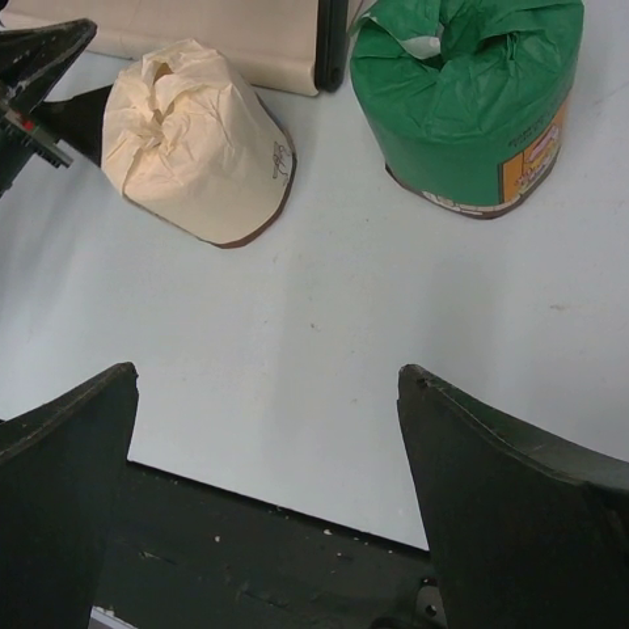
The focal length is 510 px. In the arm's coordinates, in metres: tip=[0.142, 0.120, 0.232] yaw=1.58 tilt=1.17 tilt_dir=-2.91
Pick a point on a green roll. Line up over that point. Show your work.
Green roll: pixel (463, 81)
Going straight down, the gripper lands at: (424, 408)
Offset right in the image ~ 0.053 m
Offset up in the image ~ 0.147 m
Image right, in the arm's axes = (cos(yaw), sin(yaw)) = (cos(1.58), sin(1.58)) = (-0.009, 1.000)
Image up, in the arm's axes = (-sin(yaw), cos(yaw)) = (-1.000, -0.009)
Move = offset right * image right + offset up * image up = 0.053 * (-0.009, 1.000) + 0.147 * (-1.000, -0.009) = (-0.147, 0.052) m
Goal = tip + move = (0.142, 0.120) + (-0.147, 0.052) = (-0.005, 0.172) m
Distance to move = sqrt((-0.147)**2 + 0.052**2) = 0.156 m
Lined up already (within 0.02 m)? 0.156 >= 0.02, so no
